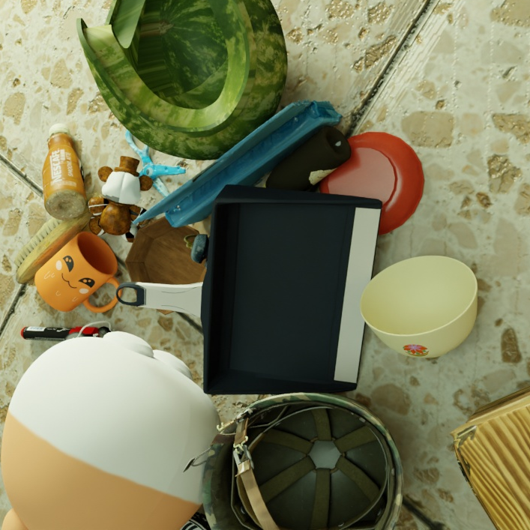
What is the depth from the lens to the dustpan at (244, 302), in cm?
77.0
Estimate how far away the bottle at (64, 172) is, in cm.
99.3
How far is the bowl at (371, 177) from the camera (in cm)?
78.7
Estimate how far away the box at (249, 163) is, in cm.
80.0
